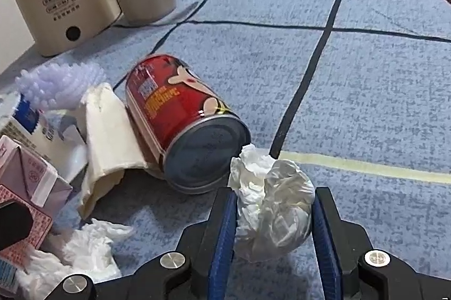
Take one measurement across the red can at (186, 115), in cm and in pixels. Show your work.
Physical size ~ 4.8 cm
Opposite edges: (149, 153), (213, 90)
Size in the image = sqrt((213 - 149)**2 + (153 - 90)**2) = 90 px
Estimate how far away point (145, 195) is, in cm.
18.0
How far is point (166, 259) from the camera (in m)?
0.078
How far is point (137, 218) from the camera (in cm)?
16.9
